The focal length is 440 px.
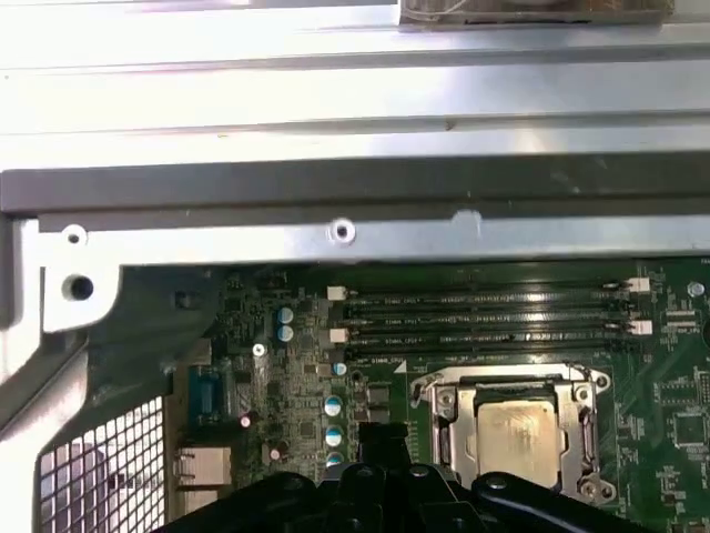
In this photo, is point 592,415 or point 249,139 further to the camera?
point 249,139

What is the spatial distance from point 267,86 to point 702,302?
0.877 ft

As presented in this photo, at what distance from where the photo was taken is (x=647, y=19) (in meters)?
0.256

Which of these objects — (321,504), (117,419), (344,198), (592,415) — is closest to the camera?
(344,198)

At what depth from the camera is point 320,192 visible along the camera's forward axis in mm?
81

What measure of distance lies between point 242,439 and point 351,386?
59 millimetres

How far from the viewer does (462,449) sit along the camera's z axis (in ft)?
0.716

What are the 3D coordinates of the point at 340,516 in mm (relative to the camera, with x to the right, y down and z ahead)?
(-3, 50, 90)

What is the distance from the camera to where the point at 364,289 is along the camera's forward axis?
0.744 ft

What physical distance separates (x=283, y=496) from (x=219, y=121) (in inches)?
8.70

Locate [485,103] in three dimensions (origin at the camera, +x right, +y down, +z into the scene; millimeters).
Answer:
(79, -100, 261)

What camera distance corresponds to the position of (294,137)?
26.2 cm

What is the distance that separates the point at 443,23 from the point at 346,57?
60 mm

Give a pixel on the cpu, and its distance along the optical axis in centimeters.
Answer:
(515, 426), 21.7 centimeters

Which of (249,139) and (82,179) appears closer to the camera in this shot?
(82,179)

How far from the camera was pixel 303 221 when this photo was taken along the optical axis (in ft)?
0.265

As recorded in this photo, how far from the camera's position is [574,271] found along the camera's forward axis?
0.227m

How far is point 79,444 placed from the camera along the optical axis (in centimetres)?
13.4
